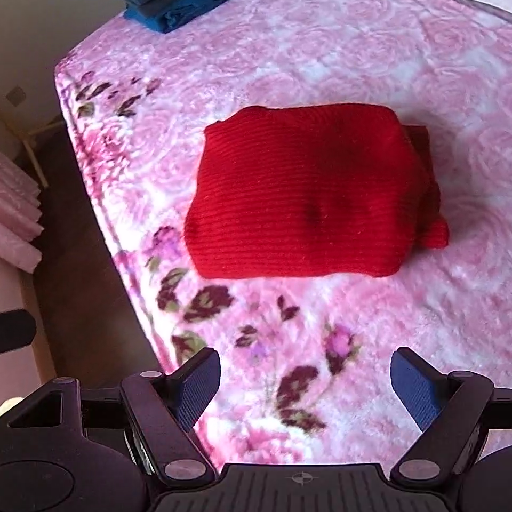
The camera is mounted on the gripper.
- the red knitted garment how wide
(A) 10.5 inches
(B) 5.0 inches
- A
